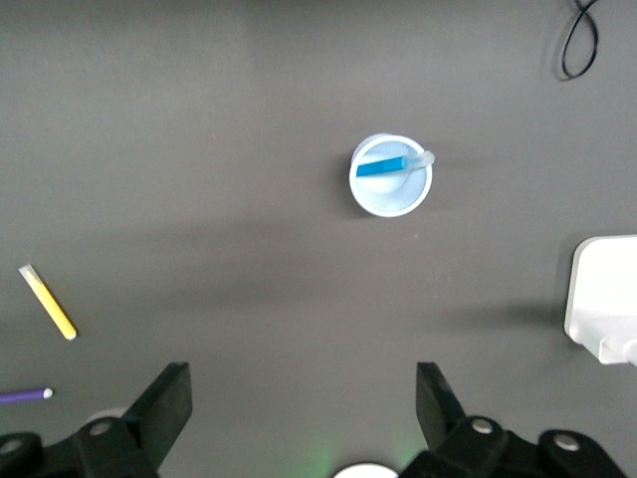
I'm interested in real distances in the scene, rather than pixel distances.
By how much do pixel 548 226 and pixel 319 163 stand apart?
13.25 inches

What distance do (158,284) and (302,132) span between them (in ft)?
1.040

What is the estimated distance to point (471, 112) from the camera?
496 millimetres

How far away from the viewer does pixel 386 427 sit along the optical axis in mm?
670

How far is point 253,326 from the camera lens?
609 millimetres

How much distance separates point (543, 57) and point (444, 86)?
0.124 meters

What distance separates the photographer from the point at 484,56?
0.474 meters

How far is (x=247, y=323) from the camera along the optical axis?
608 millimetres

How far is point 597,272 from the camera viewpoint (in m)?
0.549

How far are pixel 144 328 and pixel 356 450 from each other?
16.80 inches

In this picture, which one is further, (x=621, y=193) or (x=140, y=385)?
(x=140, y=385)

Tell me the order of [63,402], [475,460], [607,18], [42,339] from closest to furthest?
[475,460] → [607,18] → [42,339] → [63,402]

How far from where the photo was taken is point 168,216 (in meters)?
0.553

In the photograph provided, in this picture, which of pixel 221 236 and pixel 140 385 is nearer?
pixel 221 236

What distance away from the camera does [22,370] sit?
651 mm

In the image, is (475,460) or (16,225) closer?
(475,460)

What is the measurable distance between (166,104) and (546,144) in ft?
1.657

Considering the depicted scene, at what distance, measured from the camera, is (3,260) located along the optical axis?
583 mm

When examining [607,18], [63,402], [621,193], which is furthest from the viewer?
[63,402]

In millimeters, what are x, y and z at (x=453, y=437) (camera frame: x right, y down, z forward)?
(35, 52, 100)

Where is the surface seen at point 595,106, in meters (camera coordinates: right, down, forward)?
(0.352, -0.173, 0.489)

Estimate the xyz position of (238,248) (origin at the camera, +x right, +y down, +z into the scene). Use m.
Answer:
(-0.122, 0.012, 0.566)

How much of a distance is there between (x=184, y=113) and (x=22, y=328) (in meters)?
0.453
